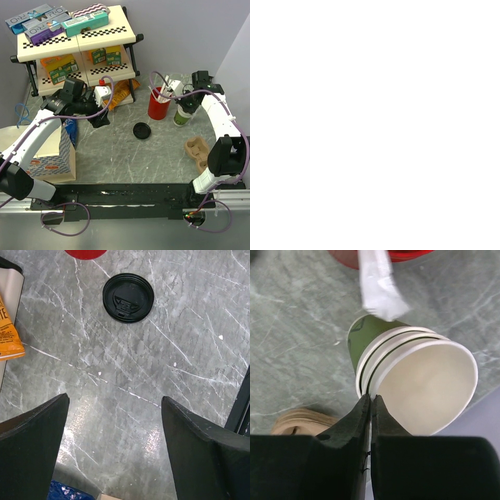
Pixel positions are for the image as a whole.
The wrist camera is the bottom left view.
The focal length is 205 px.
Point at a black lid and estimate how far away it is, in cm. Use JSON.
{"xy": [128, 298], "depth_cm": 37.4}
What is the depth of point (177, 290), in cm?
39.8
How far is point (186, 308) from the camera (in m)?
0.396
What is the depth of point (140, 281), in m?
0.372
